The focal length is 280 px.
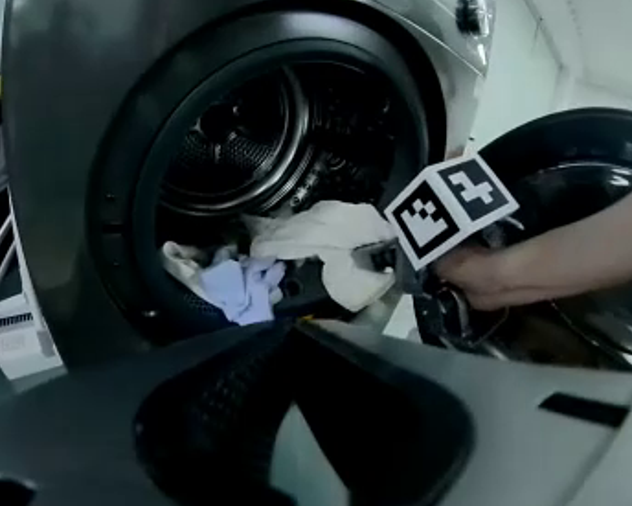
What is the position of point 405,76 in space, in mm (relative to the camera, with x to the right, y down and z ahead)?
(109, -198, 274)

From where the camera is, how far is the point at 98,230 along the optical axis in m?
0.196

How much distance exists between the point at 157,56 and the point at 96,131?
0.227 ft

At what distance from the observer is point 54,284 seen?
0.195m

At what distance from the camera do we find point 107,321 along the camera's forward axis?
0.813 ft

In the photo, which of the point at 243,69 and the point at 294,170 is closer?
the point at 243,69

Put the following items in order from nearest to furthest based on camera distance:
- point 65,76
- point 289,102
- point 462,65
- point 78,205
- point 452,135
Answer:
point 65,76 < point 78,205 < point 462,65 < point 452,135 < point 289,102

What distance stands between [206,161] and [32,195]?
0.537m

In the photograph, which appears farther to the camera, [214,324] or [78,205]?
[214,324]

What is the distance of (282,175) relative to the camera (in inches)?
30.03

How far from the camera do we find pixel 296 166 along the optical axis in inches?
30.12

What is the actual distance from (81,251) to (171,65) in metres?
0.172

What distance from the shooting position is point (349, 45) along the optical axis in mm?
214

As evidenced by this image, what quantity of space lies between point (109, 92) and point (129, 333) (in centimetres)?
24.9

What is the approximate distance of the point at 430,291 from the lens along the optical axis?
0.266m

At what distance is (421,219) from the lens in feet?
0.759

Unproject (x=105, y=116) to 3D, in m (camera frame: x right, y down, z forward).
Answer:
(-0.145, -0.087, 0.143)

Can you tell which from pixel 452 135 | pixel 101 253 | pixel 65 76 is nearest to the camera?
pixel 65 76

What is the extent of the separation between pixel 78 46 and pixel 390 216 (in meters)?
0.283

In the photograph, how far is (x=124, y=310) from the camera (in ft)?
0.839

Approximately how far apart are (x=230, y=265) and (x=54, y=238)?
0.643 ft

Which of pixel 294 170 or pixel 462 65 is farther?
pixel 294 170

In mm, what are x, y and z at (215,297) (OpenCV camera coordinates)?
(-123, 58, 342)
